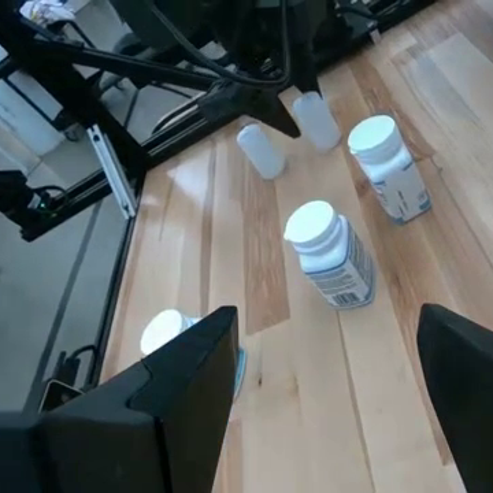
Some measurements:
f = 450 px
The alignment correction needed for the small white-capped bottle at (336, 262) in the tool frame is 25mm to the right and 65mm down.
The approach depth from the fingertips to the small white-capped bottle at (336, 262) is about 204mm.
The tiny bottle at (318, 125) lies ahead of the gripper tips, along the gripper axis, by 421mm.
